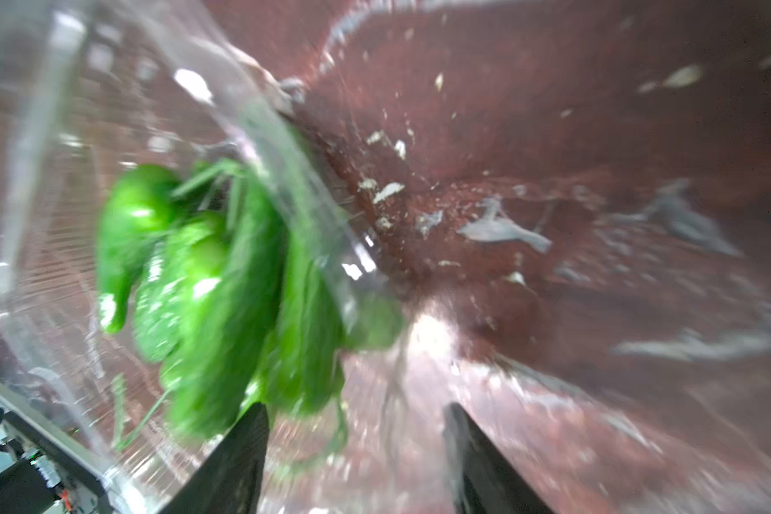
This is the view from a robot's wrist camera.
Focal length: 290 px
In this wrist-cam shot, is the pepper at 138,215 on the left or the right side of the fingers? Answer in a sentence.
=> With the gripper as reference, the pepper at 138,215 sits to the left.
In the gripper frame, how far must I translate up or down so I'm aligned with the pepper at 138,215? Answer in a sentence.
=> The up/down move of the end effector in its own frame that lines it up with the pepper at 138,215 is 5.2 centimetres up.
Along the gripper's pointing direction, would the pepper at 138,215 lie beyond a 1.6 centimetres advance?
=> yes
